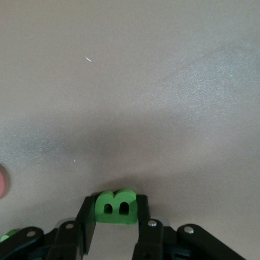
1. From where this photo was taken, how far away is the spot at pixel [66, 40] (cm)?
roughly 15.3 cm
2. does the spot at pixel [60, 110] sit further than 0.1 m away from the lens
yep
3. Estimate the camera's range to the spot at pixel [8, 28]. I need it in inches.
roughly 6.1 in
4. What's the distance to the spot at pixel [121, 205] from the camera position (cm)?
roughly 15.4 cm
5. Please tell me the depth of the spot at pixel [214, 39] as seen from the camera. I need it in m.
roughly 0.147 m
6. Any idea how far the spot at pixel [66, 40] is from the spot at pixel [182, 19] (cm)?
roughly 8.5 cm
